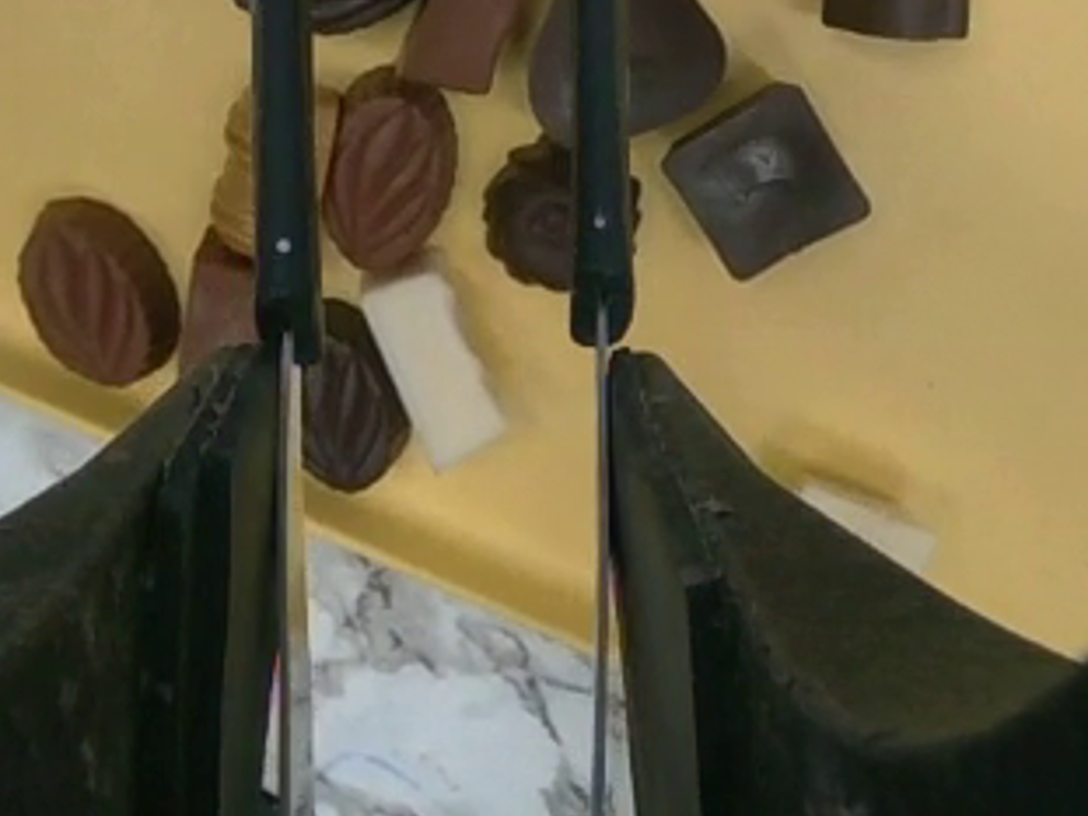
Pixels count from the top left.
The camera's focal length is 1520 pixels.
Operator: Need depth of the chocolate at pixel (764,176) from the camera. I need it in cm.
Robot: 25.9 cm.
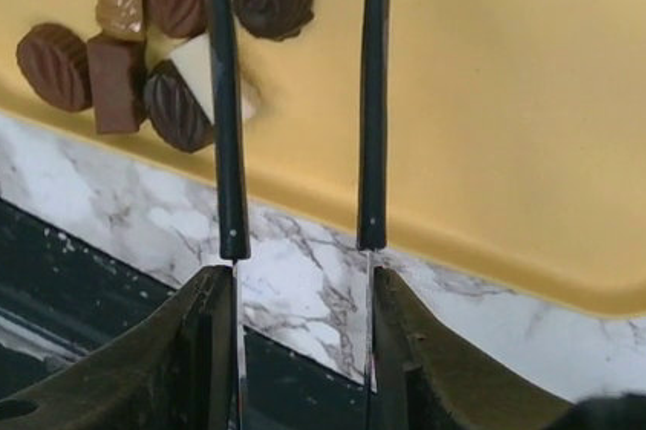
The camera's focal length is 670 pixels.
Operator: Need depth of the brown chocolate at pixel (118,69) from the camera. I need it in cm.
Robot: 23.7 cm.
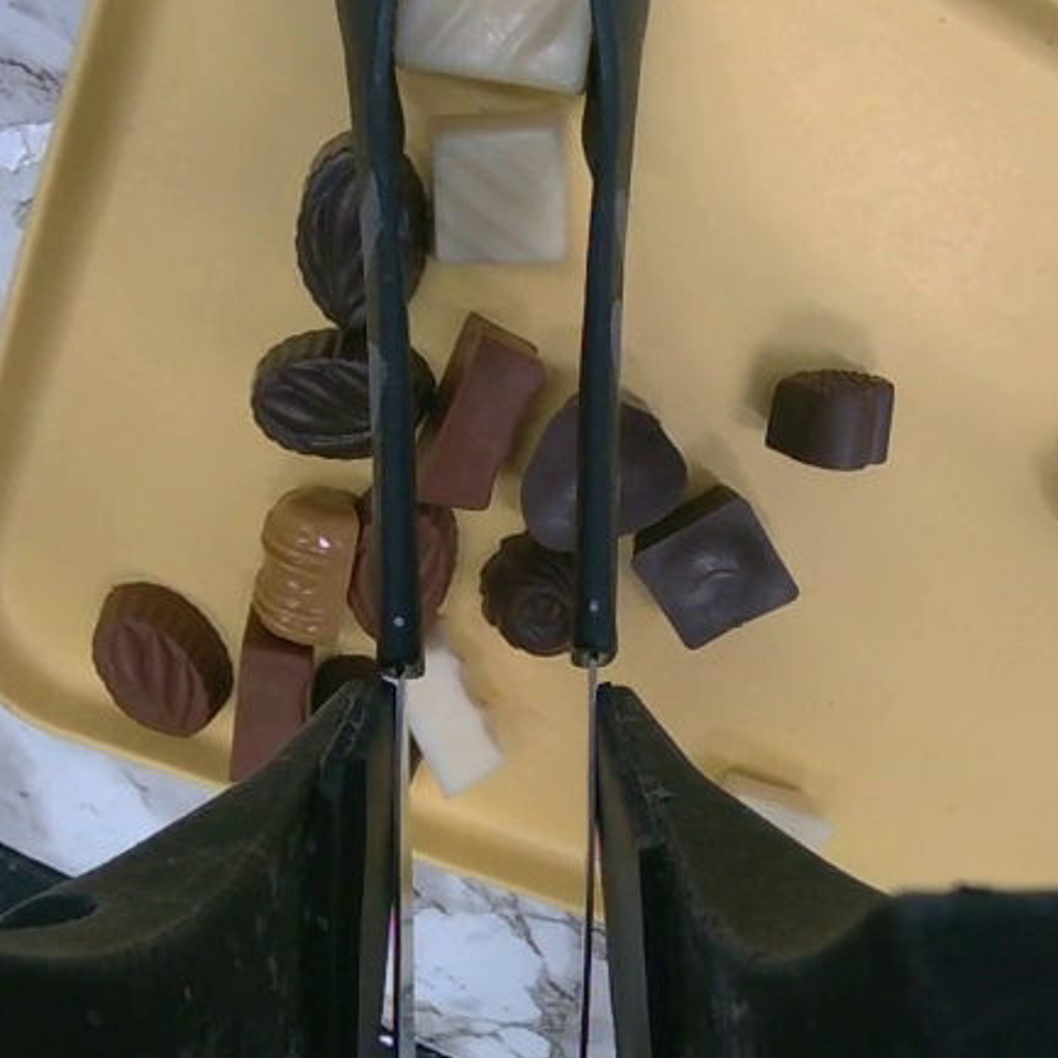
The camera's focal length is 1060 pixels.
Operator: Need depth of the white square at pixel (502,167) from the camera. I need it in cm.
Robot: 18.7 cm.
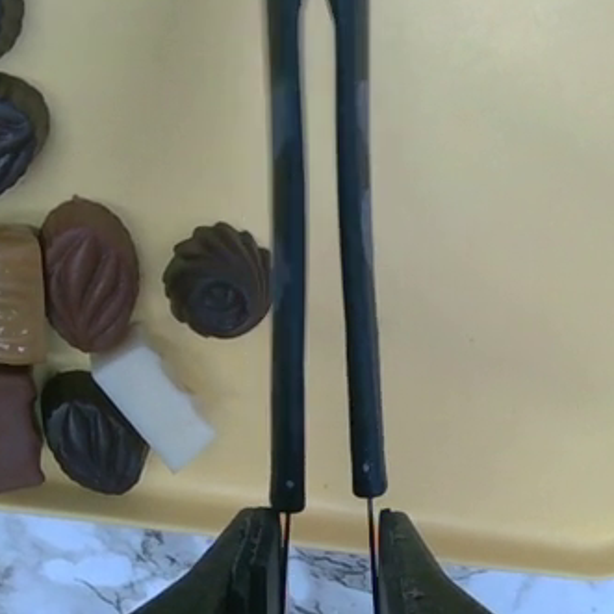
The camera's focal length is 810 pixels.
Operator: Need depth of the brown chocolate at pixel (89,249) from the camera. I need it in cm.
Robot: 18.7 cm.
